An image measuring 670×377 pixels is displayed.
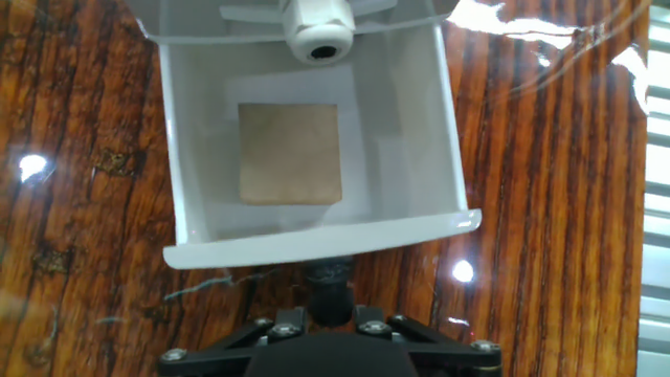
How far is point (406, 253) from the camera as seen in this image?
13.55 inches

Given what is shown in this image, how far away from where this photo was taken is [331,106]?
0.908 ft

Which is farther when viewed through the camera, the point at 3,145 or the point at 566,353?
the point at 566,353

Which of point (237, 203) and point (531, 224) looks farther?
point (531, 224)

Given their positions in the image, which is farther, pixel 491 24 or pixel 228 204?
pixel 491 24

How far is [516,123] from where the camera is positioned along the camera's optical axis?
1.200ft

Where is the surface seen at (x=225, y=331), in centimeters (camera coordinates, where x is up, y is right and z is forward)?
(-10.0, -7.7, 32.4)

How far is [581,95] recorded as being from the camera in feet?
1.230

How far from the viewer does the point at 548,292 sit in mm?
352

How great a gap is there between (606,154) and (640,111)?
0.048 m

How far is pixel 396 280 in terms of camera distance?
341mm

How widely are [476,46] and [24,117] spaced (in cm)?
33.3

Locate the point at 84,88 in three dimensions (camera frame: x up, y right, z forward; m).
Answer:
(0.067, -0.179, 0.335)

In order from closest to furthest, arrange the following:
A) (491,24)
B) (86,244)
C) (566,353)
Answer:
1. (86,244)
2. (566,353)
3. (491,24)

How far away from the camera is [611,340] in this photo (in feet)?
1.156

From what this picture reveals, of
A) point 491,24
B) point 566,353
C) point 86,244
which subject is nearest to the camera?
point 86,244

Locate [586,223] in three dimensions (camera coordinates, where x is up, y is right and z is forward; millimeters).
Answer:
(-30, 189, 362)

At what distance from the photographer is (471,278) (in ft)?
1.138

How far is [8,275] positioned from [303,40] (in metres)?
0.270

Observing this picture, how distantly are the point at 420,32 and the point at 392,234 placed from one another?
126mm

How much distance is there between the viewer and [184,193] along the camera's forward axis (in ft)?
0.824

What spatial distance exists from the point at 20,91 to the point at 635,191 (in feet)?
1.508

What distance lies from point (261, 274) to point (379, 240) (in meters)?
0.118
